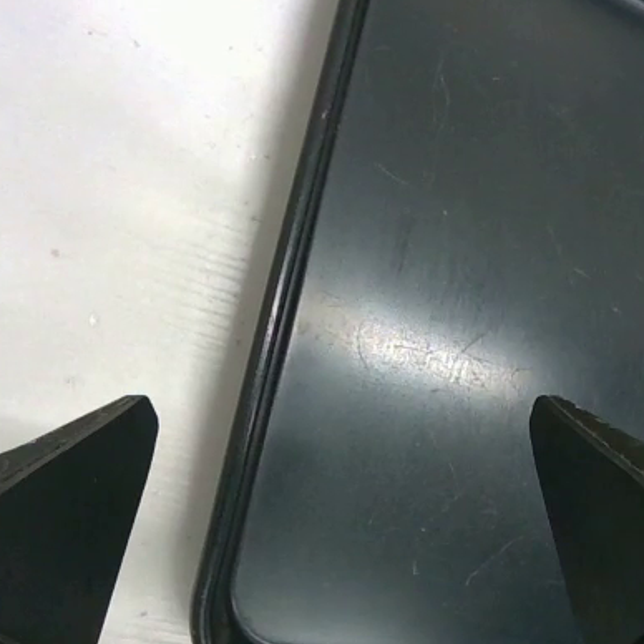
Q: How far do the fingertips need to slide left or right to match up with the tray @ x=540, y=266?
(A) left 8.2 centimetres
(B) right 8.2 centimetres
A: B
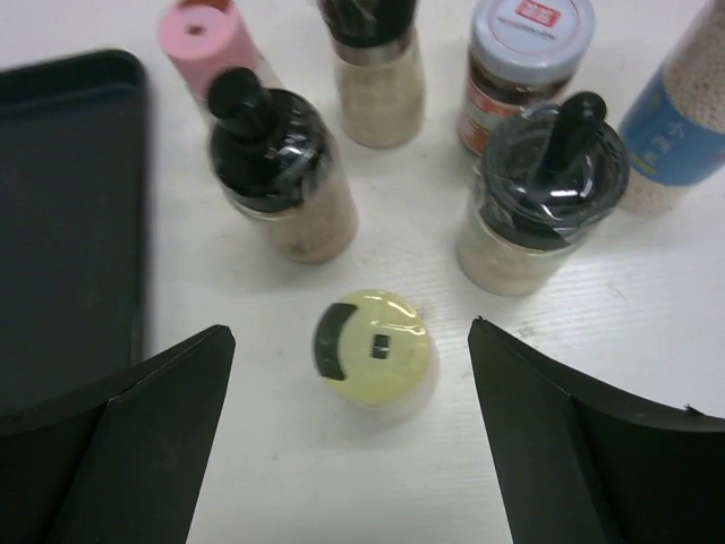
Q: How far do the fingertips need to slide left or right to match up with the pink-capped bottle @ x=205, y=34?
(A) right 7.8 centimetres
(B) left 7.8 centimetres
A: B
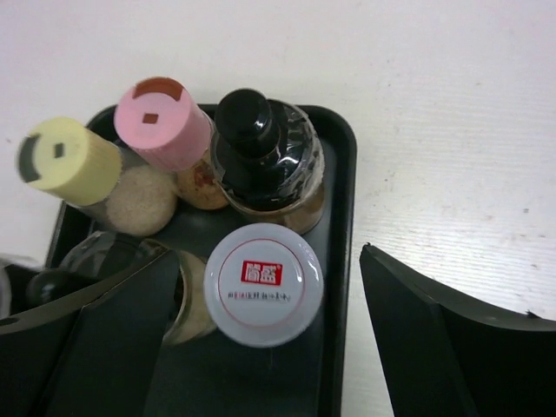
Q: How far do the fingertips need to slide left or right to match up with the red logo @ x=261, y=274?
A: Left 0.4 centimetres
